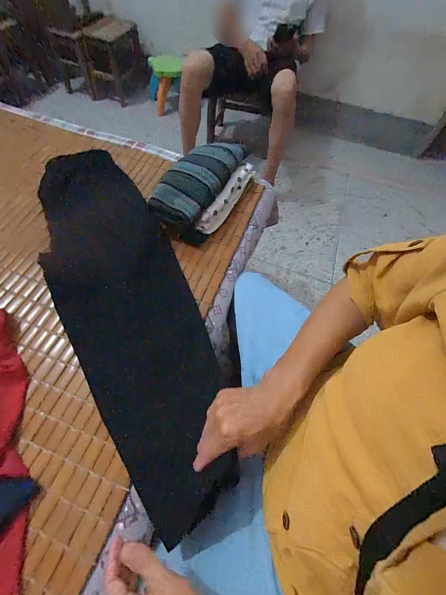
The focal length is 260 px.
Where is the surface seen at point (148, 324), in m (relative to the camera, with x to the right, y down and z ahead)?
(-0.143, 0.052, 0.498)

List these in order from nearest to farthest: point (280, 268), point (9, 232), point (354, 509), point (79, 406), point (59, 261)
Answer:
point (354, 509) < point (79, 406) < point (59, 261) < point (9, 232) < point (280, 268)

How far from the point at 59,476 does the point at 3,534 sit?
3.30 inches

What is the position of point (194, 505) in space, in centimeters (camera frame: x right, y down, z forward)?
(-3.9, 28.0, 34.3)

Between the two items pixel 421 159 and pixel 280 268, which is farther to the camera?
pixel 421 159

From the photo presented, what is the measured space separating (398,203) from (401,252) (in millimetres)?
1643

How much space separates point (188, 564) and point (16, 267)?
0.621 m

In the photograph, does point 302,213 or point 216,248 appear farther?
point 302,213

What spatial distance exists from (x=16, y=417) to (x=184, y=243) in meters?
0.439

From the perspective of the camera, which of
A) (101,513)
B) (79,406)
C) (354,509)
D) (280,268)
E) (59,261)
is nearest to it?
(354,509)

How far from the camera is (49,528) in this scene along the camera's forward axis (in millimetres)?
341

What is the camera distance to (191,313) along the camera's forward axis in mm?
522

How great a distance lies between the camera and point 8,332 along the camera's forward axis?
0.476 m

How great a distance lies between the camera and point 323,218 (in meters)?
1.409

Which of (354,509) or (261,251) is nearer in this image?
(354,509)

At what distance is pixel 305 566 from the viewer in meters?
0.223

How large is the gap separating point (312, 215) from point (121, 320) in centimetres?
123.2

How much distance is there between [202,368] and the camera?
1.583 ft

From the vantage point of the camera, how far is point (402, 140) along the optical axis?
1.287 m

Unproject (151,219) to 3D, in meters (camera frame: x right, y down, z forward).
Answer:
(-0.159, -0.171, 0.579)

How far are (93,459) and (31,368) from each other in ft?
0.650

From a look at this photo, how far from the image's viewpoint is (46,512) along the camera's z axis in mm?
350

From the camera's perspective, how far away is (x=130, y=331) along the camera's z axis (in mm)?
488
